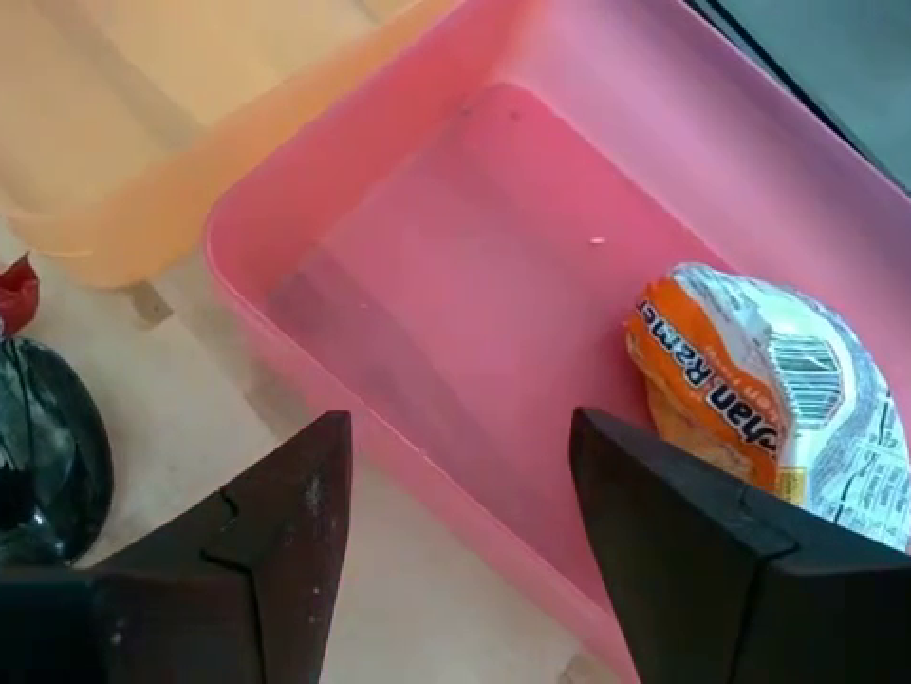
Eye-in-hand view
- Estimate the gripper-frame move that brings the fingertips to the pink bin at (568,151). I need it in centimeters. Answer in JSON. Use signs: + is left and up and forward.
- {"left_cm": -5.5, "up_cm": 3.7, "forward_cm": 18.5}
- Would the gripper have to move left or right to meet the ramen packet at (771,401)? Answer in JSON.
- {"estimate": "right"}
- Could you estimate how far the ramen packet at (771,401) is from the camera in centimeters? Answer in JSON.
- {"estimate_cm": 18.8}
